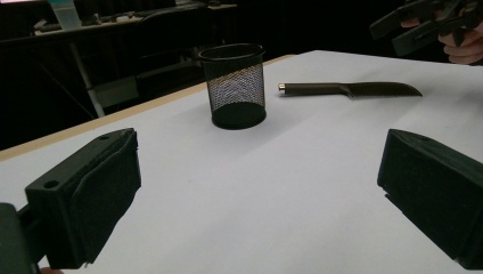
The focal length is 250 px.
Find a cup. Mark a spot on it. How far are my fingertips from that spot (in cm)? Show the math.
Where the fingertips would meet: at (263, 141), depth ≈ 11.2 cm
Cup: at (231, 62), depth ≈ 30.6 cm
Forward = object depth − fingertip depth = 30.6 − 11.2 = 19.4 cm
Right of the fingertips ≈ -2.2 cm
Down from the fingertips ≈ -9.4 cm
Distance = √(forward² + right² + down²) = √(19.4² + (-2.2)² + (-9.4)²) = 21.7 cm
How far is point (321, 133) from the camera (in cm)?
32.3
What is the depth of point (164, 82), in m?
1.330
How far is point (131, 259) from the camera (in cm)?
18.8
